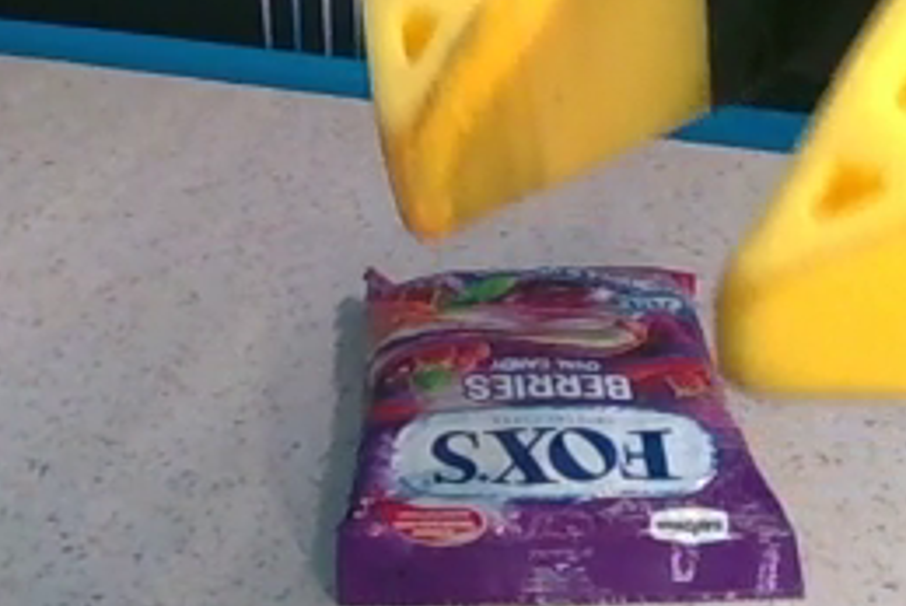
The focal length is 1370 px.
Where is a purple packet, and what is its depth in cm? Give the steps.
Location: (550, 443)
Opposite edges: (361, 442), (738, 431)
Span in the image = √((738 - 361)² + (442 - 431)²) = 377 px
Physical span ≈ 11.9 cm
Depth = focal length × physical span / span in the image = 1370 × 11.9 / 377 = 43.2 cm
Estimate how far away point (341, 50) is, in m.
0.766
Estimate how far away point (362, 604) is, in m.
0.395
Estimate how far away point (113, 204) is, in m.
0.602
